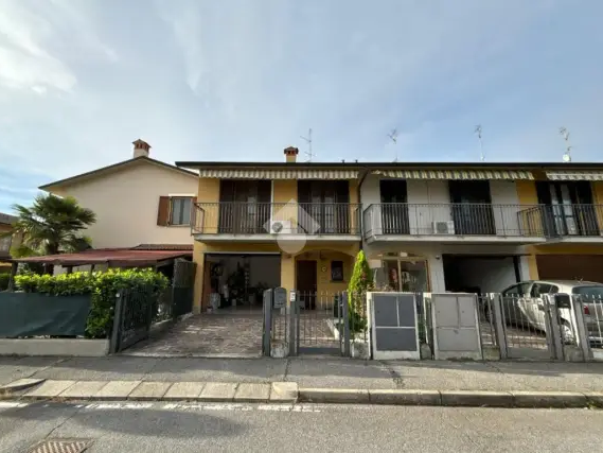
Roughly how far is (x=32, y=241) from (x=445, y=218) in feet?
59.9

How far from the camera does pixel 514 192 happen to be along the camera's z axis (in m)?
13.1

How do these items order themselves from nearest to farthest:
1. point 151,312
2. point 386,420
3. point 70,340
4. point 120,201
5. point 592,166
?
point 386,420 < point 70,340 < point 151,312 < point 592,166 < point 120,201

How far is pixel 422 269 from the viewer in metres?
12.6

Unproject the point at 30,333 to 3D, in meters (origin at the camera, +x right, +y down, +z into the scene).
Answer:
(-6.21, 2.45, 6.38)

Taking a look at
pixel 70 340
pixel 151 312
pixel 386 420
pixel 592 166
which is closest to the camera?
pixel 386 420

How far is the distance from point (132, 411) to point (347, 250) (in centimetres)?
1008

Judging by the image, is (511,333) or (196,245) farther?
(196,245)

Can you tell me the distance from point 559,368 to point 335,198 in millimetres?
9223

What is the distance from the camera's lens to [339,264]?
14.0 metres

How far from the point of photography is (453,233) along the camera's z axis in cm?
1136

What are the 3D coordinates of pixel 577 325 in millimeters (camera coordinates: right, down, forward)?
(5978, 2144, 6500)

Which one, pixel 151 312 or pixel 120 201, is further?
pixel 120 201

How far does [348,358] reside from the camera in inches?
248

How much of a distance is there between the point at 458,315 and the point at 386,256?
20.2 ft

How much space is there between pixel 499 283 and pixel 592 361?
736cm

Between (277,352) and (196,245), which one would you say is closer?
(277,352)

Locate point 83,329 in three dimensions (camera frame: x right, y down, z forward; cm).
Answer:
(-498, 234, 640)

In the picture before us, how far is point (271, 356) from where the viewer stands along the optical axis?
247 inches

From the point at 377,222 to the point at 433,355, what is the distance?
642 centimetres

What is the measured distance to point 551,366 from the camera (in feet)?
19.7

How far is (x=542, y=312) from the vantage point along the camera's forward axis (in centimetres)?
736

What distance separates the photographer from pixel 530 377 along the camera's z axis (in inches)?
211
